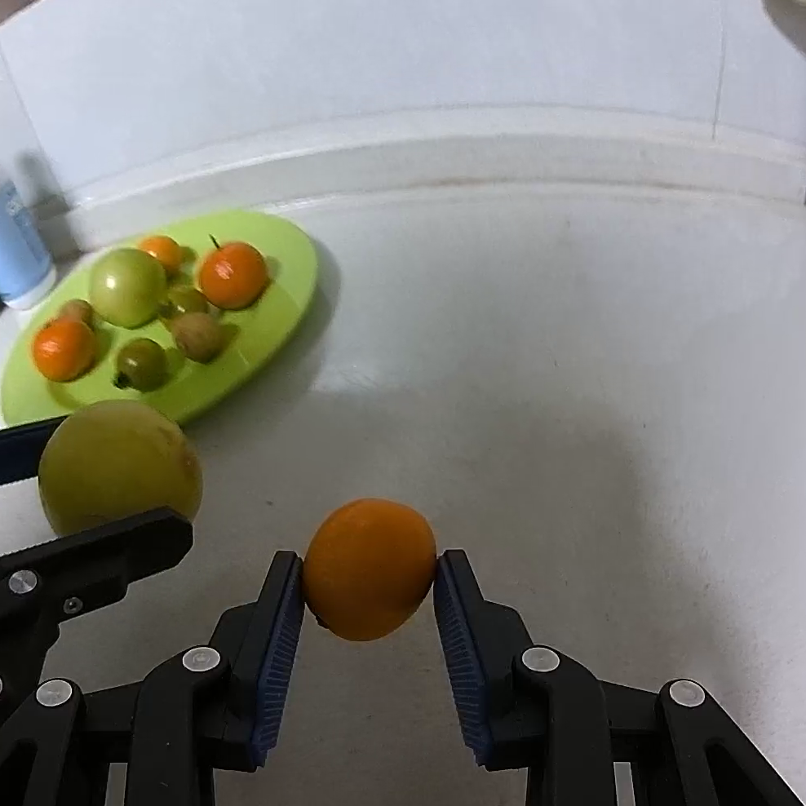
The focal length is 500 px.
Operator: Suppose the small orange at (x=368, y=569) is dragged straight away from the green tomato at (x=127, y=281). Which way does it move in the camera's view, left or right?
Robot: right
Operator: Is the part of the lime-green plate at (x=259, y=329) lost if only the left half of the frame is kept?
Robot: no
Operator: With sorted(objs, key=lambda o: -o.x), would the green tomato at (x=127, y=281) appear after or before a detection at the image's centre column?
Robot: after
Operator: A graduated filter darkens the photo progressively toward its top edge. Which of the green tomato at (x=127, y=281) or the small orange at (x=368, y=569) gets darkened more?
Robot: the green tomato
